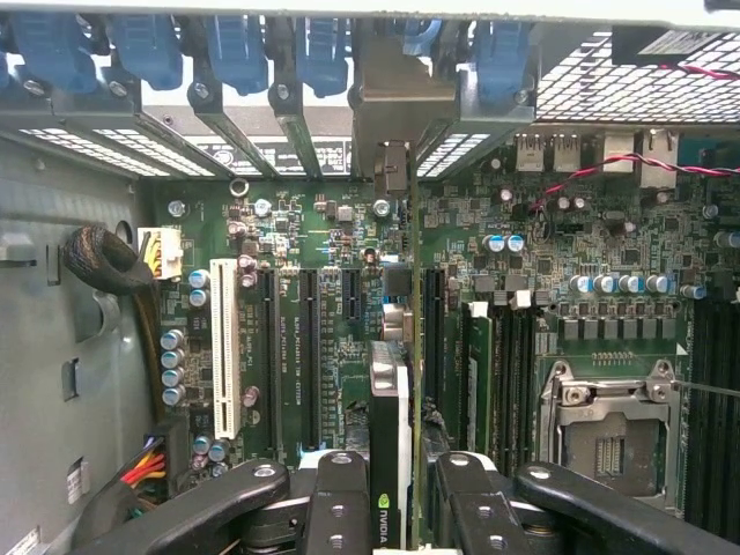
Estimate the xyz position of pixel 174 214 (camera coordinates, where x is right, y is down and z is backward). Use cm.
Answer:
(-9.5, -3.3, -22.1)

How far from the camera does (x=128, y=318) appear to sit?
0.211 metres

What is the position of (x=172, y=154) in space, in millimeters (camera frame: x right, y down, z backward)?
(-71, -47, -164)

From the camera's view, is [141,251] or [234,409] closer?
[141,251]

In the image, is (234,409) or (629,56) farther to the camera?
(234,409)

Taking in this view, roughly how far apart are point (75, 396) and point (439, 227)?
172mm

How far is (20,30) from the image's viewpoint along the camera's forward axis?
0.096m

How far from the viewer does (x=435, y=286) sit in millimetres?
227

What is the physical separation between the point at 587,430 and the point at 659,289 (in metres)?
0.081

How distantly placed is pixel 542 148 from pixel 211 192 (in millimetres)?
160

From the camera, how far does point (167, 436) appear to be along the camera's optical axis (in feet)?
0.682

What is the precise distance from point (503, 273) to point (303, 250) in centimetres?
10.2

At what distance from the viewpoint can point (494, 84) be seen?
0.110m

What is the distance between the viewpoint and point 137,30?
98 mm

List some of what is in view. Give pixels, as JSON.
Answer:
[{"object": "gpu", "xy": [390, 429]}]

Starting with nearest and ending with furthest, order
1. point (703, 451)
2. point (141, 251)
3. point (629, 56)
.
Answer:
point (629, 56), point (141, 251), point (703, 451)

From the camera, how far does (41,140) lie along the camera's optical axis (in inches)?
5.39

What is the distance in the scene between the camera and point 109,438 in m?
0.192
